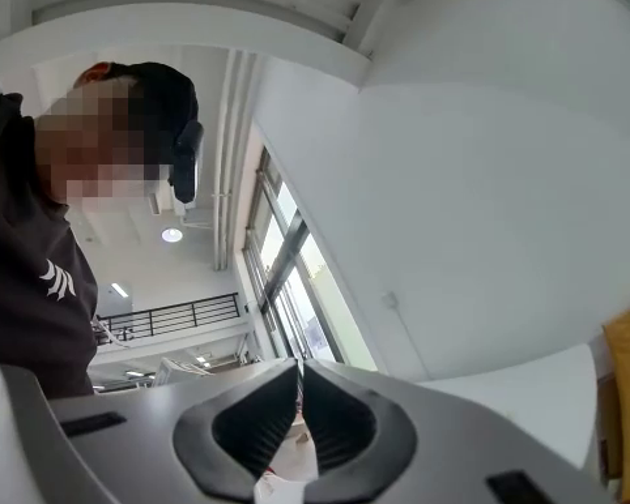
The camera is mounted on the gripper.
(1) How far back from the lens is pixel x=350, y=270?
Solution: 4.2 ft
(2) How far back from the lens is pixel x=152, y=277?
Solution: 14.4 ft
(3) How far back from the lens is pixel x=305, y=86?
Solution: 4.6 ft
